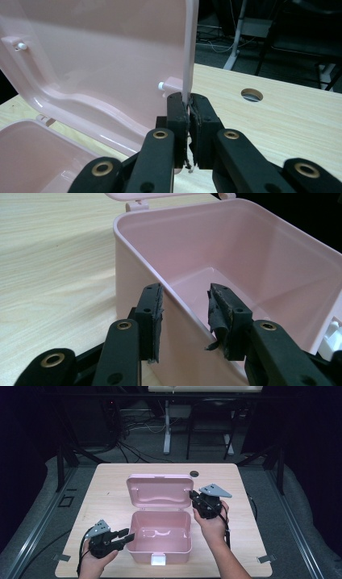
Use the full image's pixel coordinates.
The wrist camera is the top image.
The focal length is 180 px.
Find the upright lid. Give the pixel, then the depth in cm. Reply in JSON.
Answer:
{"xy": [100, 60], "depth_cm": 17.6}

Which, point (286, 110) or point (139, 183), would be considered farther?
point (286, 110)

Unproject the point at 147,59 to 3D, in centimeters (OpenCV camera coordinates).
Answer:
(-2.0, -3.2, 15.3)

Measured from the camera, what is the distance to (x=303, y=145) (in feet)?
1.024

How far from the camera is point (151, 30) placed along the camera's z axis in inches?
5.31

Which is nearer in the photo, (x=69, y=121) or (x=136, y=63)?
(x=136, y=63)

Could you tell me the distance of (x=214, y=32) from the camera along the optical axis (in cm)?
218.5

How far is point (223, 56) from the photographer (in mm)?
1783

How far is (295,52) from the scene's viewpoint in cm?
102.7

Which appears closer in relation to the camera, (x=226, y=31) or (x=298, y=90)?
(x=298, y=90)

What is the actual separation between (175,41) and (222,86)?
342mm

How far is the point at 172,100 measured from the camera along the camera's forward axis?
0.345ft

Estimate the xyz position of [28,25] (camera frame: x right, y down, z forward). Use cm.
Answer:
(-15.4, -7.7, 18.9)

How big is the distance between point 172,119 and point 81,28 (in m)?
0.145

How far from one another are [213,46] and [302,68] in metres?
0.863

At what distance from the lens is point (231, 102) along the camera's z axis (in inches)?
15.77

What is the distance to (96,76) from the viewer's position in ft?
0.618

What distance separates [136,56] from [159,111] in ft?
0.185
